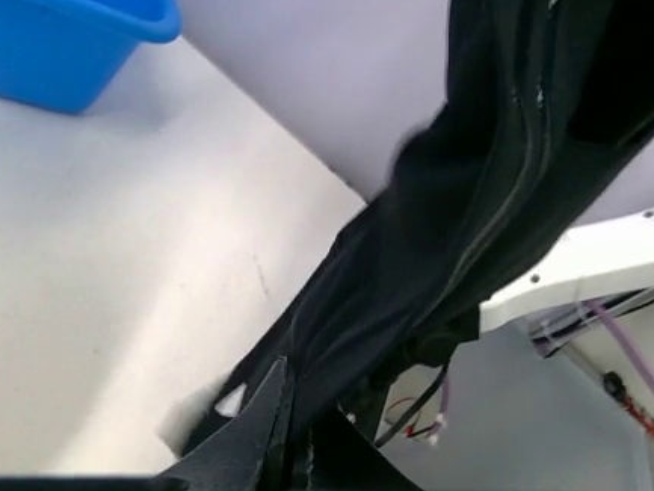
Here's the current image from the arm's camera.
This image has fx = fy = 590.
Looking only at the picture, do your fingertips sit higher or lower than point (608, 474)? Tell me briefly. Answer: The fingertips are higher in the picture.
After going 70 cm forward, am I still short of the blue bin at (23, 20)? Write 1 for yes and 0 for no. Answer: 0
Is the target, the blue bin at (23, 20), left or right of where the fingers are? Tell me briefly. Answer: For alignment with the blue bin at (23, 20), the direction of travel is left.
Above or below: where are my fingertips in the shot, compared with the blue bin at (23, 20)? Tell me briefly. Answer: The fingertips appear below the blue bin at (23, 20) in the shot.
